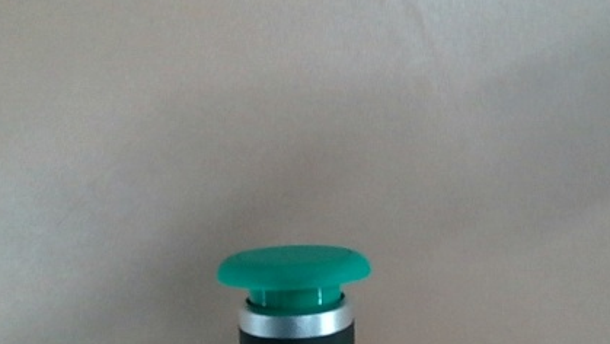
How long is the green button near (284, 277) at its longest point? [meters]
0.04
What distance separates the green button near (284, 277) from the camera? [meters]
0.14
